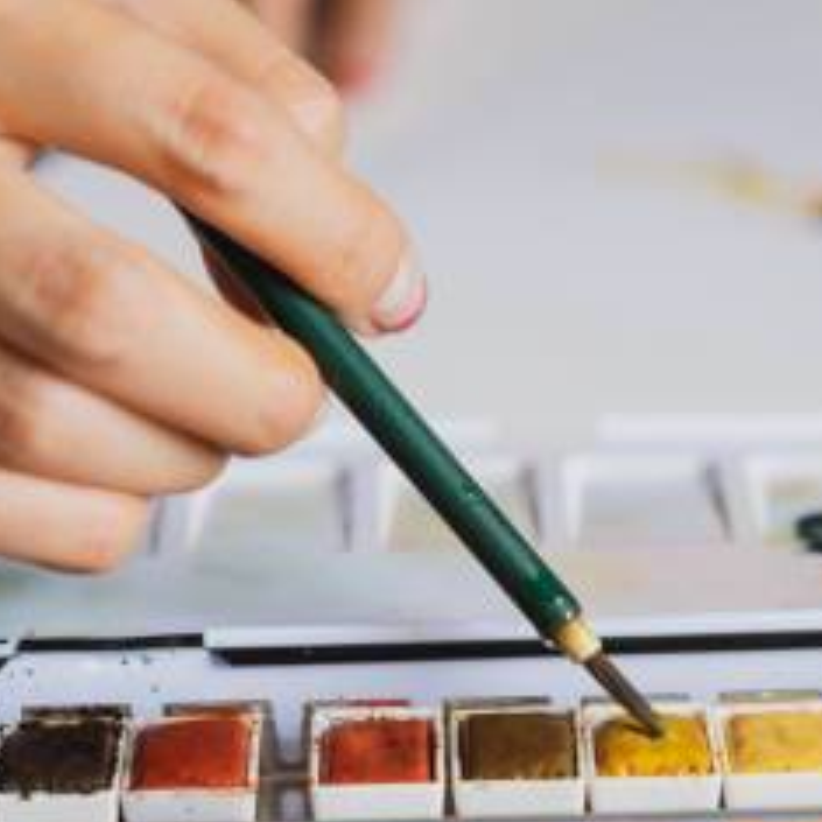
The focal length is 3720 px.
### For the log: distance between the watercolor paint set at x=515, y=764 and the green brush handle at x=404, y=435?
1.6 inches

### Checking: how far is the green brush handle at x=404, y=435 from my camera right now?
17.0 inches

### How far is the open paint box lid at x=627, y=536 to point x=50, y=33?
4.6 inches

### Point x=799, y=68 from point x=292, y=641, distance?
7.7 inches

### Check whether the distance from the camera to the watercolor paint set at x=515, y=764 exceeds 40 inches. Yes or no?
No

